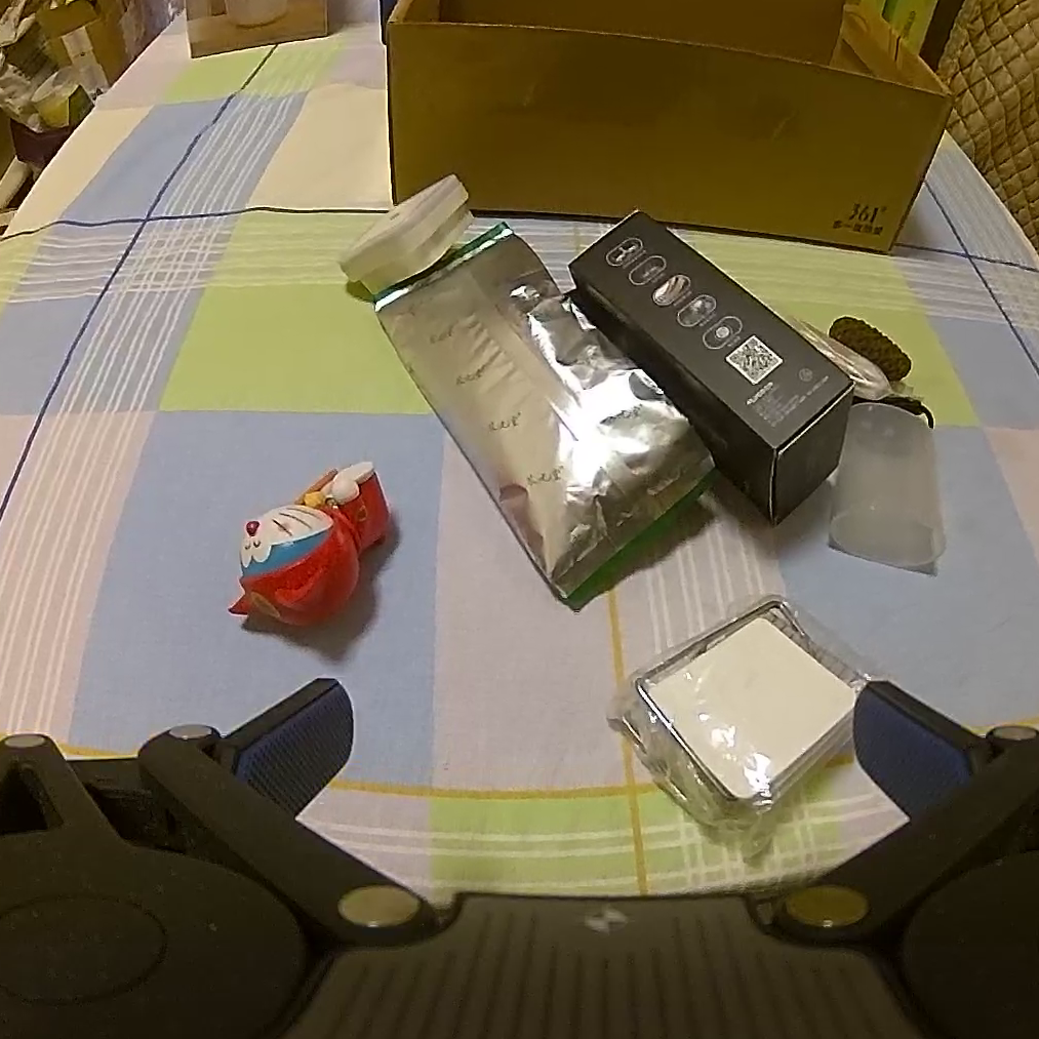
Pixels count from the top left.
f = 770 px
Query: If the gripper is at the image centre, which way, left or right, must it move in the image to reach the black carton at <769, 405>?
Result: right
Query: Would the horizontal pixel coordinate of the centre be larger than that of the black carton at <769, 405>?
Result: no
